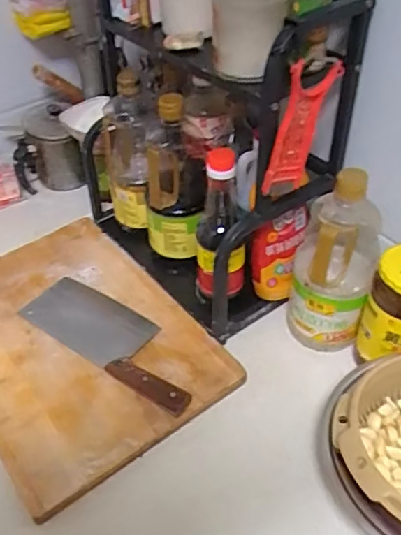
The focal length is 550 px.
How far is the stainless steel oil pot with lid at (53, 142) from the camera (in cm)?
105.4
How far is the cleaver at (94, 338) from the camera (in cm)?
77.0
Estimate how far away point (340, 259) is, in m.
0.658
